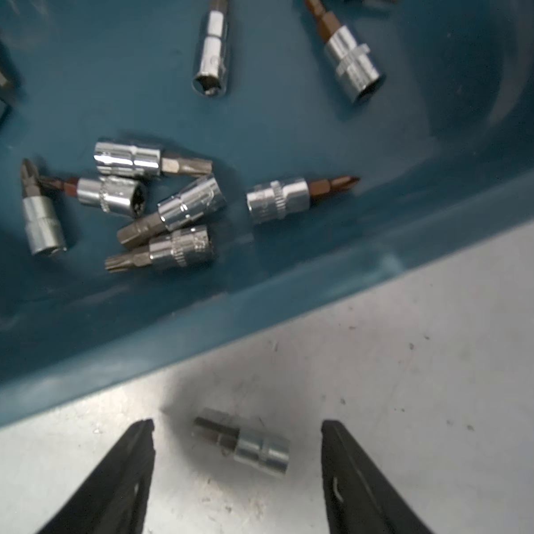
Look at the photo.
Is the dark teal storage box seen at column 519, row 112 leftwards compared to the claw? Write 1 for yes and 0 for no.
0
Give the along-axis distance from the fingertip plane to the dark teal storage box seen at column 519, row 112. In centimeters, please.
4.7 cm
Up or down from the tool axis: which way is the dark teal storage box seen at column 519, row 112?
up
